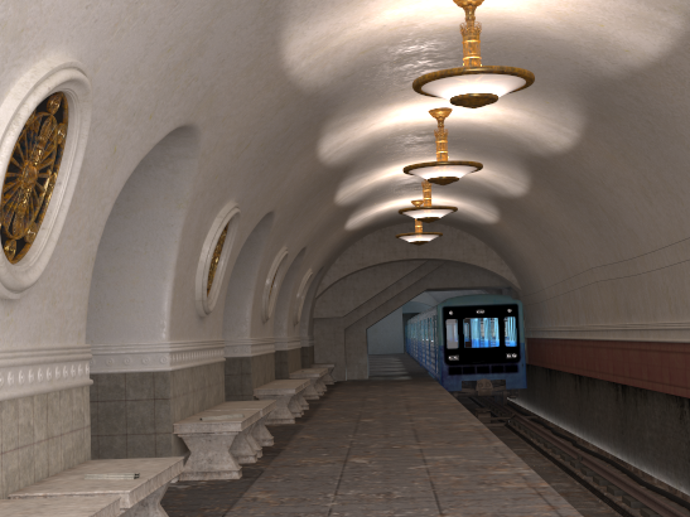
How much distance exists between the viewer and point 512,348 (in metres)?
28.0

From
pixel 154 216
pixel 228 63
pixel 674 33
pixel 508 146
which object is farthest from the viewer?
pixel 508 146

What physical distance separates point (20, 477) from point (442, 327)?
22.8 m

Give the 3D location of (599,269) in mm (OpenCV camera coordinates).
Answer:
(4124, 173, 18082)

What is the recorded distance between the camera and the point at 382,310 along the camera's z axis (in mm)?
30777

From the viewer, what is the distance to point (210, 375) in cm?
1206

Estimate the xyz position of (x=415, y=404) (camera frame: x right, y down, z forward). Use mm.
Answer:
(1207, 2487, 19098)

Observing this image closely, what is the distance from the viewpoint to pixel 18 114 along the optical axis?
5054mm

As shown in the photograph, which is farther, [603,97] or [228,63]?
[603,97]

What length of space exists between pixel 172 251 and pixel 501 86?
317cm

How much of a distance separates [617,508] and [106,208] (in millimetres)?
9202

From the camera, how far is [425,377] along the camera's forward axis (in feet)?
98.2

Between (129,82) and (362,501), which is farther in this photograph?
(362,501)

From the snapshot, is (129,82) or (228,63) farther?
(228,63)

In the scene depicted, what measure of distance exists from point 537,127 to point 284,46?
20.1ft

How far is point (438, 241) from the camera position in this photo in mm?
28382

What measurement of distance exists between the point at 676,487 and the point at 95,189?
10.5 meters

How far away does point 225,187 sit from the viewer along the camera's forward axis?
1078 centimetres

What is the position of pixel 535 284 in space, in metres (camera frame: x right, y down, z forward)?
(4.35, 0.59, 25.55)

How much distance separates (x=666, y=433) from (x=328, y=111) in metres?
6.83

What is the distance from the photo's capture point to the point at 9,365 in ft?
18.4

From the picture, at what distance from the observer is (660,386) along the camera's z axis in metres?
15.1

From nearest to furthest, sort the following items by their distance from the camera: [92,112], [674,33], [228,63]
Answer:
[92,112]
[228,63]
[674,33]
